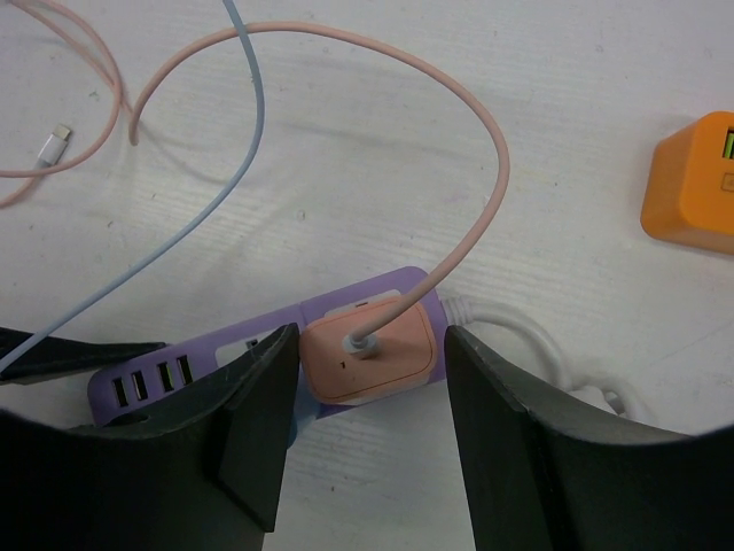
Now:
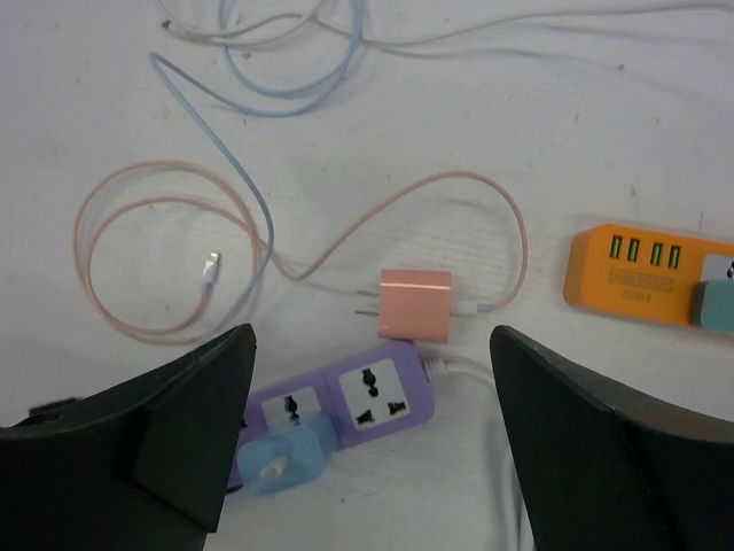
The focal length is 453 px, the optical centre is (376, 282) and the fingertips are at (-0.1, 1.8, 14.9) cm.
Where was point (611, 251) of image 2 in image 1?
[724, 150]
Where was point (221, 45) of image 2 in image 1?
out of view
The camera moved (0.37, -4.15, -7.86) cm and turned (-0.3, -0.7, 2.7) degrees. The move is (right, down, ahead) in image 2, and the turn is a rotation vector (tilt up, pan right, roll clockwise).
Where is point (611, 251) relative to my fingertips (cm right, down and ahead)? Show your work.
Match in image 1: (724, 150)
Lens distortion: small
Corrected for the turn = (724, 150) rotated by (0.3, 0.7, -2.7) degrees = (727, 130)
Parallax in y = 130 - 251 = -121 px
Pixels from centre = 130 - 282 = -152 px
Depth = (focal length · move down - pixels from centre · move ahead) / parallax = (453 · (-4.15) - (-152) · (-7.86)) / (-121) = (-1879.95 - 1194.72) / (-121) = -3074.67 / (-121) = 25.4 cm
Right of the camera = (x - centre x) · depth / focal length = (611 - 376) · 25.4 / 453 = 13.2 cm
Down from the camera = (y - centre y) · depth / focal length = (251 - 282) · 25.4 / 453 = -1.7 cm
From the fingertips = (right, down, depth) - fingertips = (13.2, -1.7, 25.4) - (-0.1, 1.8, 14.9) = (13.3, -3.5, 10.5) cm
Would the fingertips close on that exact spot? no
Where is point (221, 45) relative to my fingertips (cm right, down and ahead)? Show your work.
Match in image 1: out of view, so can't triangulate
Depth by eye ≈ 30.8 cm
Right of the camera ≈ -10.6 cm
Down from the camera ≈ -16.3 cm
From the fingertips = (right, down, depth) - fingertips = (-10.6, -16.3, 30.8) - (-0.1, 1.8, 14.9) = (-10.5, -18.1, 15.9) cm
Would the fingertips close on that exact spot? no
